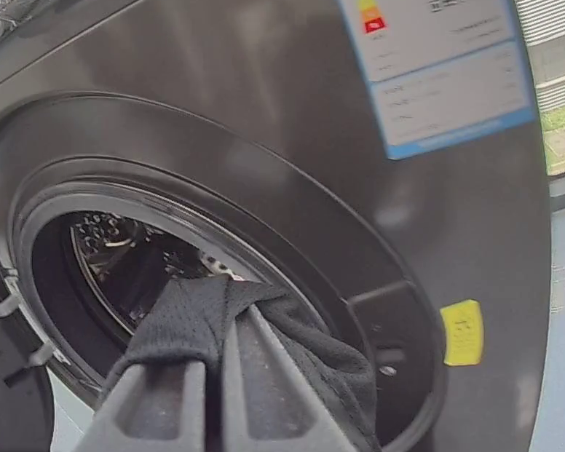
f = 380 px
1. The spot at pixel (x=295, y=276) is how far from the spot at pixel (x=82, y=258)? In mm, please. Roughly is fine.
315 mm.
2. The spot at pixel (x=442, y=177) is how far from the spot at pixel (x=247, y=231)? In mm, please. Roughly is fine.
114 mm.
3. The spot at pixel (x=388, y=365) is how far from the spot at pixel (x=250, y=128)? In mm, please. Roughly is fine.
186 mm.
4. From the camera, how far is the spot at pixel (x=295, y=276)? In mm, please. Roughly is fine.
243 mm.
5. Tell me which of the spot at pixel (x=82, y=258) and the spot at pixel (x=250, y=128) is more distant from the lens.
The spot at pixel (x=82, y=258).
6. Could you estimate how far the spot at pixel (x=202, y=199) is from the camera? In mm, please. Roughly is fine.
228 mm.
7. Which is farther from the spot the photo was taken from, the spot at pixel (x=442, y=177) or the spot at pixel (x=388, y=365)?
The spot at pixel (x=388, y=365).
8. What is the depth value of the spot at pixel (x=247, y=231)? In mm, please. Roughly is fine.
233 mm.
